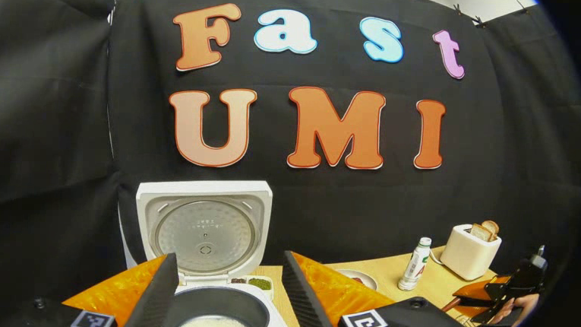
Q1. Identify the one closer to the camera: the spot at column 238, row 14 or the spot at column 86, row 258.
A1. the spot at column 86, row 258

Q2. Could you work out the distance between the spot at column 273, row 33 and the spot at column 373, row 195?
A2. about 765 mm

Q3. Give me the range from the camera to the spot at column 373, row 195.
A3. about 872 mm

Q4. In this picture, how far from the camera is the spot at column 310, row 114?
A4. about 820 mm

